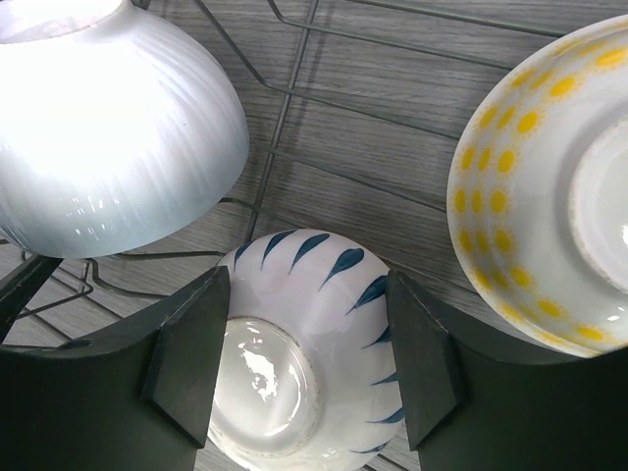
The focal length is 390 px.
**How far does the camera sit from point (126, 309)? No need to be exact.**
269mm

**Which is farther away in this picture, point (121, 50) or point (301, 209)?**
Point (301, 209)

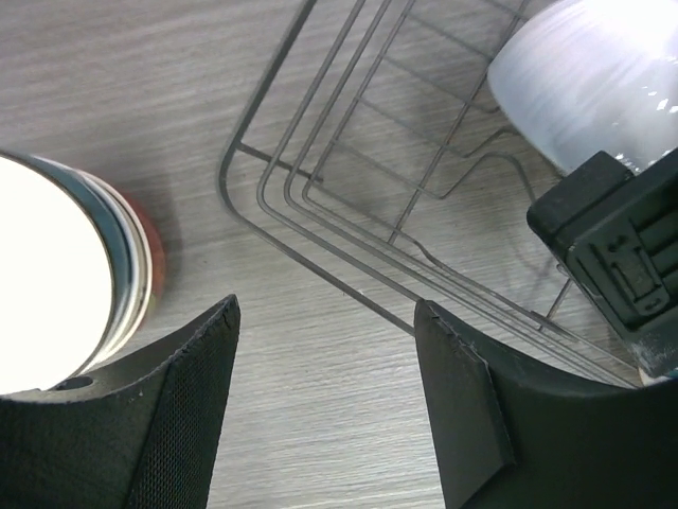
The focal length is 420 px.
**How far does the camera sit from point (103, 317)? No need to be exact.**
184mm

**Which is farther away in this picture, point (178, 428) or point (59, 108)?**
Point (59, 108)

